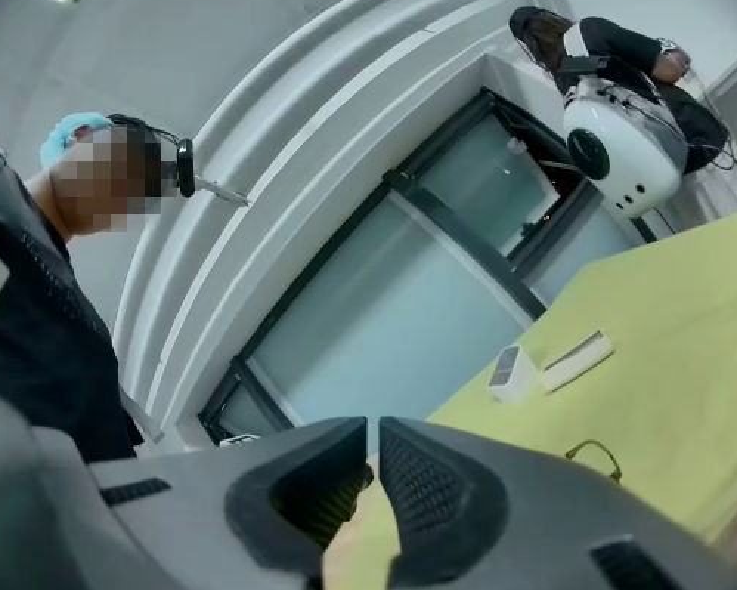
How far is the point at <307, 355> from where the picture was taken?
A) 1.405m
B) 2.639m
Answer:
A
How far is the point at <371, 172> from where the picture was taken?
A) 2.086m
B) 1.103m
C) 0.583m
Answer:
B
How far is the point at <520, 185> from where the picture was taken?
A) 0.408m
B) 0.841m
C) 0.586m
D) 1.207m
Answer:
D
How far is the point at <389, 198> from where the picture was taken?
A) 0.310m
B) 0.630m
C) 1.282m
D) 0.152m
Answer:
C
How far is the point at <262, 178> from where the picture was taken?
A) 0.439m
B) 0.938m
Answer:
B
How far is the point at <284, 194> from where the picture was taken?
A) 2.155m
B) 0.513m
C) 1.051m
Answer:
C
